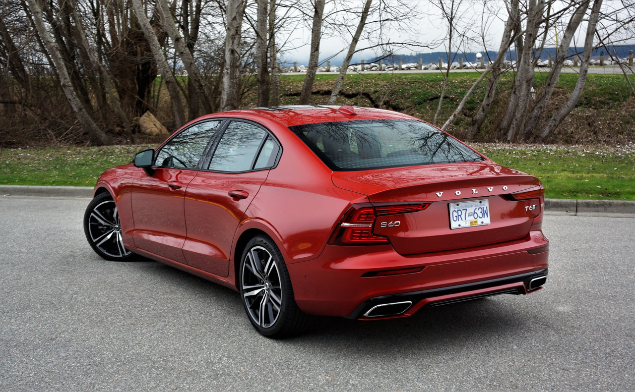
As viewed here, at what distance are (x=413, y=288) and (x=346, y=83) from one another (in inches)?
1248

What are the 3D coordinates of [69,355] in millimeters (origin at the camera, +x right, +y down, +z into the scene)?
(-1665, 1071, 4168)

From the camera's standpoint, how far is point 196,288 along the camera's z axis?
5875 millimetres

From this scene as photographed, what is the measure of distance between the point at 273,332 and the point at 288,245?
0.72m

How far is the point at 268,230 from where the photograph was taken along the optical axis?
4.25 m

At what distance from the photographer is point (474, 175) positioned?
407 centimetres

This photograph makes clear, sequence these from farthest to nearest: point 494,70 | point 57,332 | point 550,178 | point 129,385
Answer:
1. point 494,70
2. point 550,178
3. point 57,332
4. point 129,385

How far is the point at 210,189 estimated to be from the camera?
498cm

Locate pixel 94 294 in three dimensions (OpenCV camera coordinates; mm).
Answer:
(-2027, 891, 5637)

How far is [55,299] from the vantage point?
5480mm

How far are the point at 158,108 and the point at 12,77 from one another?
19.7 feet

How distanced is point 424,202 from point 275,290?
128cm

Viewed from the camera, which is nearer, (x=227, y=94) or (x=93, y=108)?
(x=227, y=94)

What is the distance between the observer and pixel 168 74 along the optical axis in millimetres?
18203

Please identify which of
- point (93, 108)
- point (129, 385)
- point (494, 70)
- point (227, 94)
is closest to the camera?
point (129, 385)

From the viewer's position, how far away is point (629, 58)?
33844 millimetres

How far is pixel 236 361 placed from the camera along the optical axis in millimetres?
4039

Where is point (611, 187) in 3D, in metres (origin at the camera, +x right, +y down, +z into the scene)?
(4.97, -0.15, 10.49)

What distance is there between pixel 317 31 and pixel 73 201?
8.84m

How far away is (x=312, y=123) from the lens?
4.77 m

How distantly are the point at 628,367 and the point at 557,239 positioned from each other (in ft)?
13.2

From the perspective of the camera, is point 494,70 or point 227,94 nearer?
point 227,94

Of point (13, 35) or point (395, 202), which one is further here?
point (13, 35)
